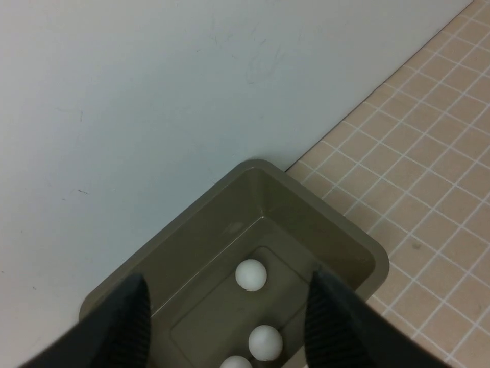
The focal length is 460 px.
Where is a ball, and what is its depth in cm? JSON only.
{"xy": [250, 270], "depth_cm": 56.1}
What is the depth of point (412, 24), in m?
0.717
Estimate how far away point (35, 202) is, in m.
0.418
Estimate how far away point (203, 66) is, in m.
0.461
